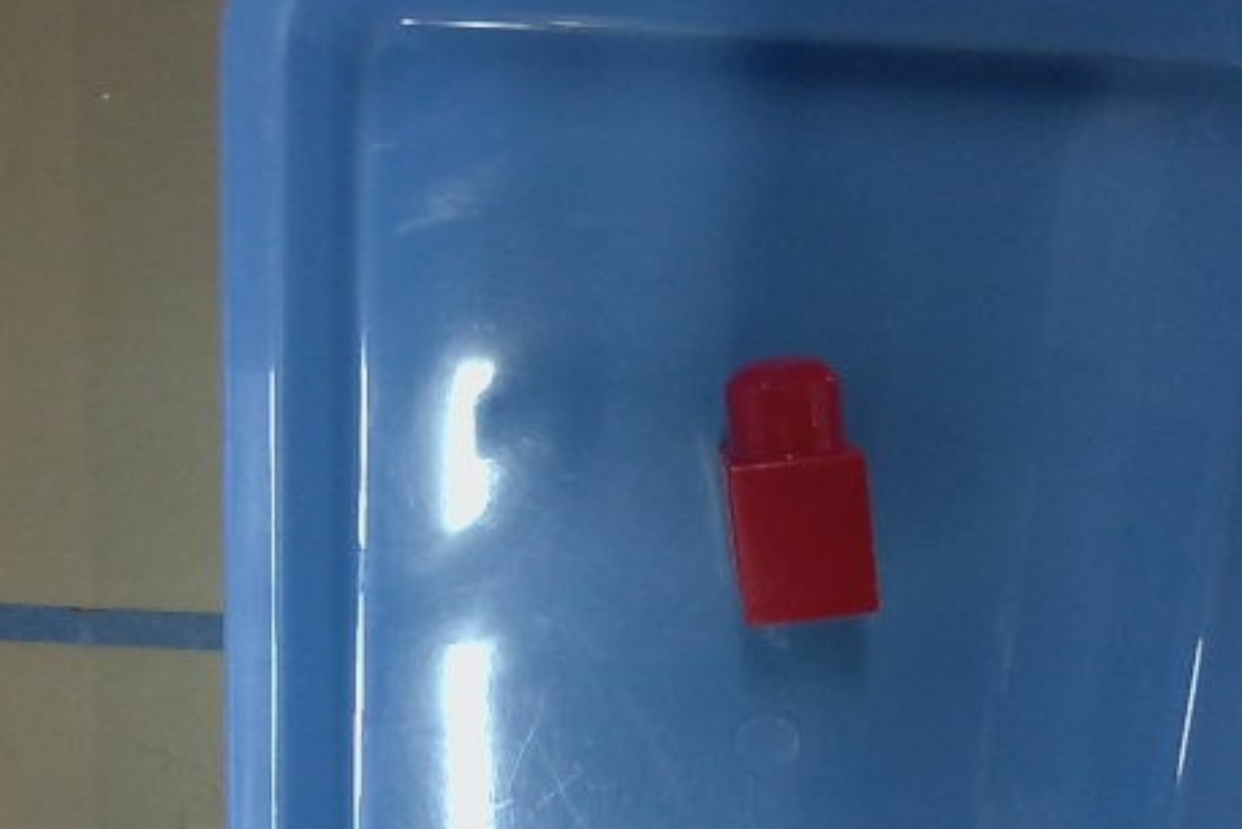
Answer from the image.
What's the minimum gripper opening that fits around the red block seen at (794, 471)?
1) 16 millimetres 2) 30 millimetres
2
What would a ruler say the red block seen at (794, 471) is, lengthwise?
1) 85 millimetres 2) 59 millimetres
2
